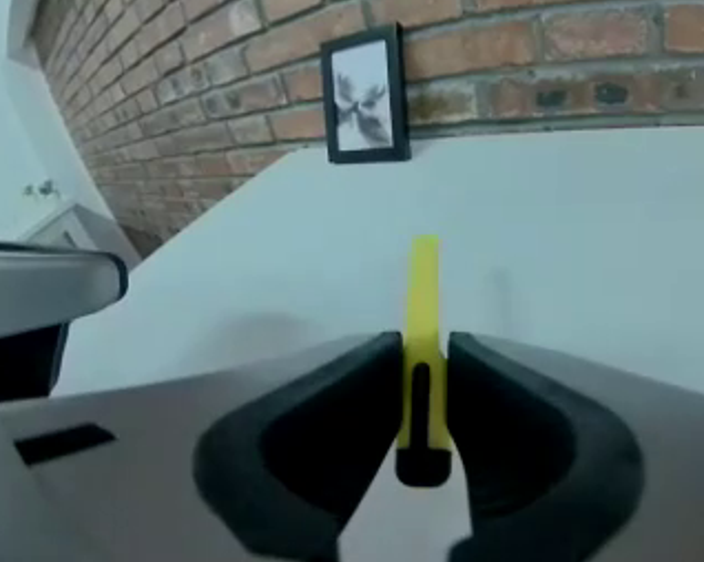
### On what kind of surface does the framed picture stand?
The framed picture stands on a plain white surface.

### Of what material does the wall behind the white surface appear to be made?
The wall appears to be made of brick.

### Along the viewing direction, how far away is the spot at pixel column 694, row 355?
approximately 10.8 cm

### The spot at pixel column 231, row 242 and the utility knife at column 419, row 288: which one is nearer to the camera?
the utility knife at column 419, row 288

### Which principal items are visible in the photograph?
Yellow tool, gripper, framed picture, wall

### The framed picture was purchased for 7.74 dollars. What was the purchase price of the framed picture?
7.74 dollars

